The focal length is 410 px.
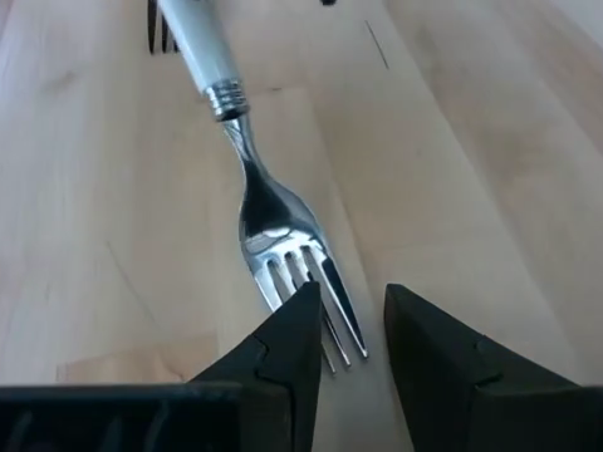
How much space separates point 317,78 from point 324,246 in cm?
7.7

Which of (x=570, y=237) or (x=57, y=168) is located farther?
(x=57, y=168)

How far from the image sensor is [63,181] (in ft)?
0.458

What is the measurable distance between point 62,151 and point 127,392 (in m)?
0.139

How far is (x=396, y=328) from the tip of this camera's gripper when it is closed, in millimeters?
19

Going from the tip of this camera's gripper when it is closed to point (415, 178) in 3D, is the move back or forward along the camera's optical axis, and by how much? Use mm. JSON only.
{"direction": "forward", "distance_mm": 22}

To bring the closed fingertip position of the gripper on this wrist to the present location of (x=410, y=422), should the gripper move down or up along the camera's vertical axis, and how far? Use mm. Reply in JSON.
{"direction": "down", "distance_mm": 22}

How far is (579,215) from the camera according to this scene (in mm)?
119

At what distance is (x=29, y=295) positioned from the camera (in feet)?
0.388

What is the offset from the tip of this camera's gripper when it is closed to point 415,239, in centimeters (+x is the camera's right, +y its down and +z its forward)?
(1.9, -1.6, 1.0)

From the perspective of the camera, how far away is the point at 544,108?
143mm

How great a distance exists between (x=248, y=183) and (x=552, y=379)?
0.290ft

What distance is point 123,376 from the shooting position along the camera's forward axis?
4.13 inches

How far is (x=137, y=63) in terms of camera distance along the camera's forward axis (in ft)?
0.566

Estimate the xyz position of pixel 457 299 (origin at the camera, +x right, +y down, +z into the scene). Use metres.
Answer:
(0.043, 0.020, 0.109)

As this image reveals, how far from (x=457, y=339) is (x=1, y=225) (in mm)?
140

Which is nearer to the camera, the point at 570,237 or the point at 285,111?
the point at 570,237

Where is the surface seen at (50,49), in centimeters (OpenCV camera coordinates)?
(-11.0, -7.8, 18.3)

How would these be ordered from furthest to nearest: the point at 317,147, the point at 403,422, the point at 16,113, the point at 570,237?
the point at 16,113 > the point at 317,147 > the point at 570,237 > the point at 403,422

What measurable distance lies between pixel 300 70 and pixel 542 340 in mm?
127

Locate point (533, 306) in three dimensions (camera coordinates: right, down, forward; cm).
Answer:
(6.2, 2.2, 10.6)

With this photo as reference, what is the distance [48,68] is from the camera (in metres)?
0.176

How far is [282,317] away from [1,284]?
92mm

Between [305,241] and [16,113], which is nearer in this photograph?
[305,241]

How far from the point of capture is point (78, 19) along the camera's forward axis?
194 millimetres

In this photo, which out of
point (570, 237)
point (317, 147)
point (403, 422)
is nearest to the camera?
point (403, 422)

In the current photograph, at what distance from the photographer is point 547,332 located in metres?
0.102
